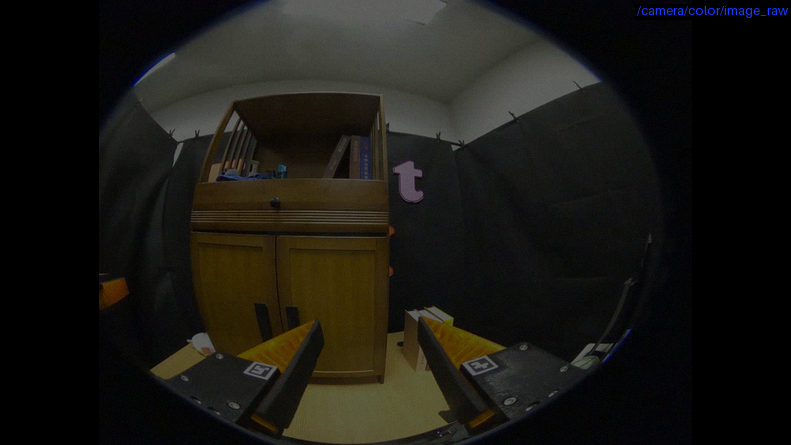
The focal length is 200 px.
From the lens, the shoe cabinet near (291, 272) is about 44.8cm away.
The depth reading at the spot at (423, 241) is 129.4cm.
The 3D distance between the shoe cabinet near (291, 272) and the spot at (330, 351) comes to 29.4cm.
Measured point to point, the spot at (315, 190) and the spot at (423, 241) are 92.2cm apart.
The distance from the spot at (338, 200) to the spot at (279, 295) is 33.9cm.
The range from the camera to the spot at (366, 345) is 47.0cm.
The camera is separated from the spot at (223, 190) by 41.4cm.
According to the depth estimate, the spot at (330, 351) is 43.7cm from the camera.
